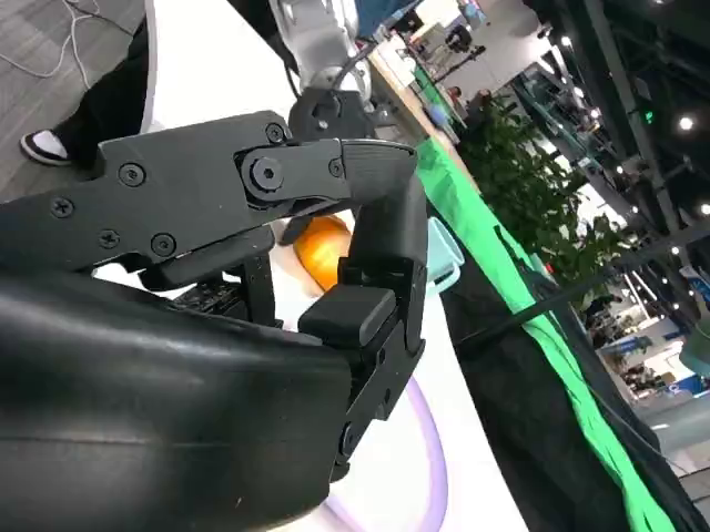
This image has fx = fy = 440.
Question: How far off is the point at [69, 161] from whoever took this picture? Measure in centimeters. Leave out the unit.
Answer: 106.6

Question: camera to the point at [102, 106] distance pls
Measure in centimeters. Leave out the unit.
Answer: 98.6

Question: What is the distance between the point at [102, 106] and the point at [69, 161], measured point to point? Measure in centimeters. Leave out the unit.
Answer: 18.5

